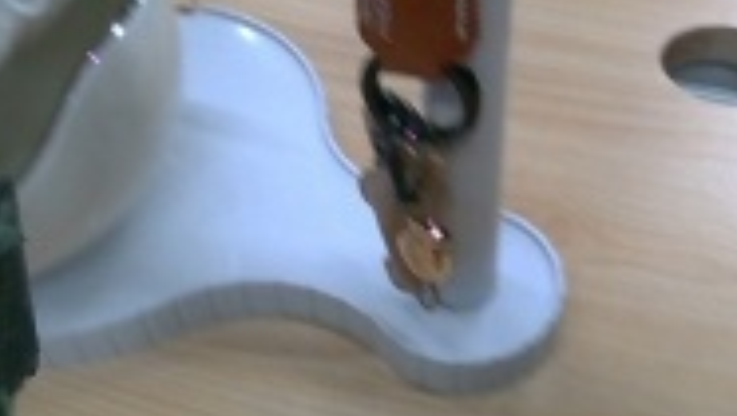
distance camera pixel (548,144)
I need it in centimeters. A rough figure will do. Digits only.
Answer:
31
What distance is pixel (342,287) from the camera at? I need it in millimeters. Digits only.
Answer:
253
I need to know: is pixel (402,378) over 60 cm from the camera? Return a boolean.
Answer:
False
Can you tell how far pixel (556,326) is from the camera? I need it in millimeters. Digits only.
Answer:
253
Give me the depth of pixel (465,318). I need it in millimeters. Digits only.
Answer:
242
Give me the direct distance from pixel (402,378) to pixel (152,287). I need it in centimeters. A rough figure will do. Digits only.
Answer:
8
